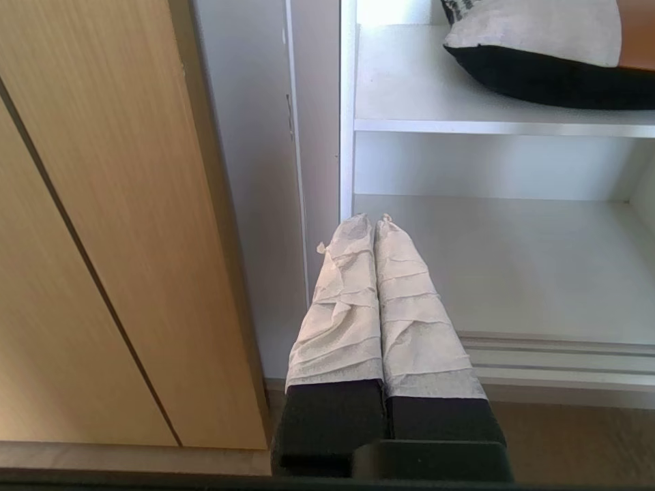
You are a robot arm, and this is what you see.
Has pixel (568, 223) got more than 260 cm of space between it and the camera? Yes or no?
no

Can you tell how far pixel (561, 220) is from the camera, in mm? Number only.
1145

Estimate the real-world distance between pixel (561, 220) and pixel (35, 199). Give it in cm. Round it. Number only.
114

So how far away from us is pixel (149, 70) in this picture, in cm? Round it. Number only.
37

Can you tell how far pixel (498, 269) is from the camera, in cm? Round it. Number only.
101

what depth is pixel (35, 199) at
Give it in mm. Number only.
461

